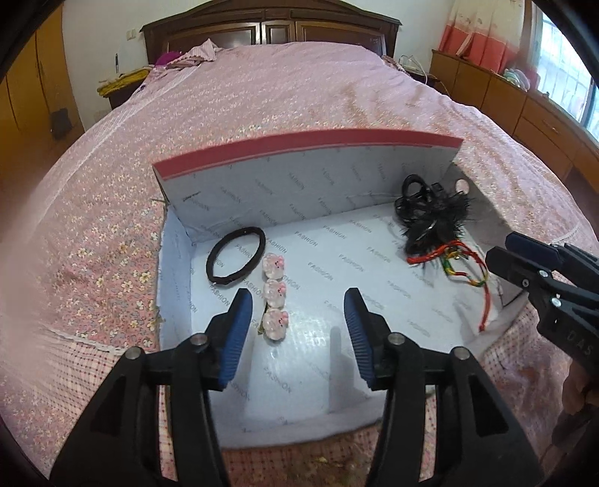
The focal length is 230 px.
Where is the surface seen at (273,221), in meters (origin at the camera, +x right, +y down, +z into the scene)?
(-0.020, -0.015, 0.203)

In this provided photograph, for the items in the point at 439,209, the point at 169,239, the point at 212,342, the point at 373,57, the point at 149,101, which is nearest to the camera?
the point at 212,342

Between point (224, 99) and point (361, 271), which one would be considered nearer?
point (361, 271)

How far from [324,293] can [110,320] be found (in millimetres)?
180

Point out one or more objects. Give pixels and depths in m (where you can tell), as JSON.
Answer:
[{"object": "black hair tie", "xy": [235, 258]}, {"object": "pink bunny hair clip", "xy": [274, 294], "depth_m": 0.153}, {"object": "open box", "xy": [299, 180], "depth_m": 0.177}]

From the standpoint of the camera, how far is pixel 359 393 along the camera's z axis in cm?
11.7

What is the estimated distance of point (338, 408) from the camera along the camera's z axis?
0.112 metres

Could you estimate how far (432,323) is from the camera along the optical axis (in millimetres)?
144

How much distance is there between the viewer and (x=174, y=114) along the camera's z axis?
423mm

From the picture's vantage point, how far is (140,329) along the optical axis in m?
0.136

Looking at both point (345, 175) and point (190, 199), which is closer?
point (190, 199)

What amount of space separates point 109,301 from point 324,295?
186mm

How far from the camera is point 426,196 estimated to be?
183 millimetres

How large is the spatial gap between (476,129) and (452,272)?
565 mm

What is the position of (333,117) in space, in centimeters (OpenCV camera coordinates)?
(6.9, -21.9, 37.0)

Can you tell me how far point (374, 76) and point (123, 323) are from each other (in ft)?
3.412

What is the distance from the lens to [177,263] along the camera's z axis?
149 millimetres

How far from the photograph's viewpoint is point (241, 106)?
41.3 centimetres
